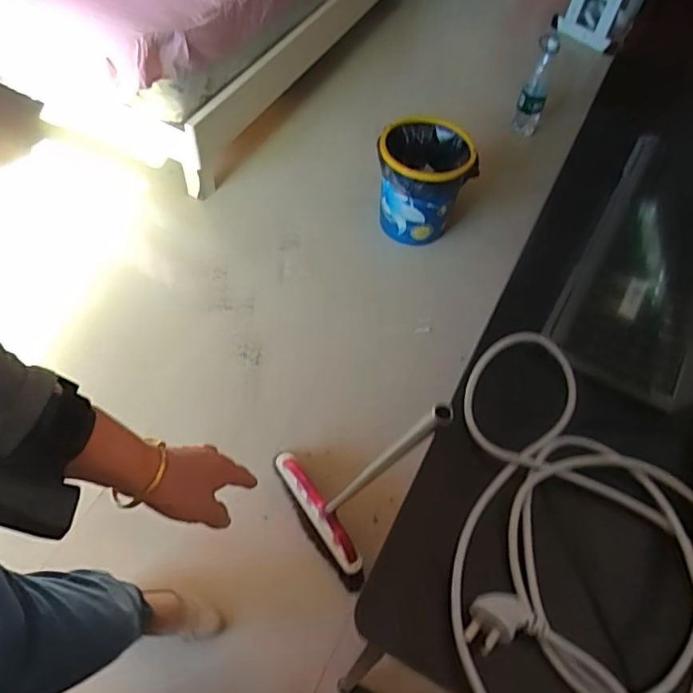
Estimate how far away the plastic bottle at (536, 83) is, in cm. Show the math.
Opposite edges: (555, 31), (520, 134)
Real span ≈ 33.9 cm
Apparent span = sqrt((555 - 520)^2 + (134 - 31)^2) = 109 px
Focal length ≈ 550 px
Distance from the camera = focal length * real span / apparent span = 550 * 33.9 / 109 = 171.1 cm
